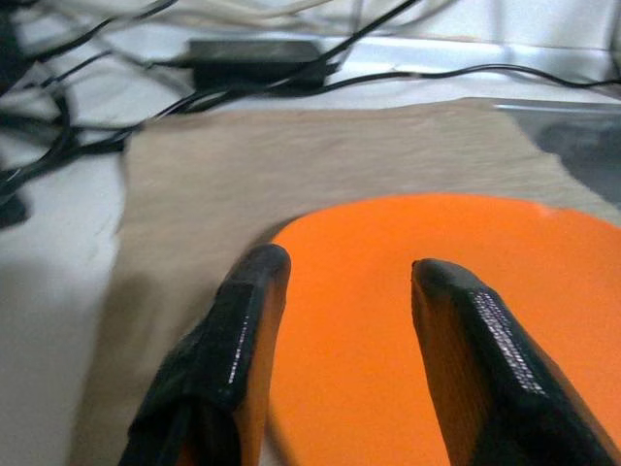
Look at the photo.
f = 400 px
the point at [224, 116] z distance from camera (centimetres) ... 32.6
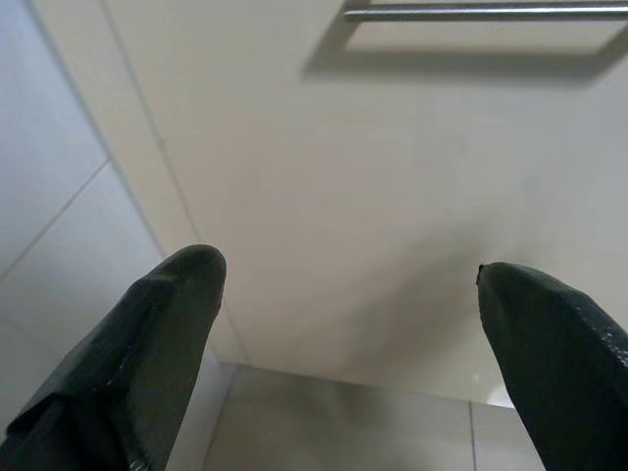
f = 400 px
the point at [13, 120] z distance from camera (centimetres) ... 31.5
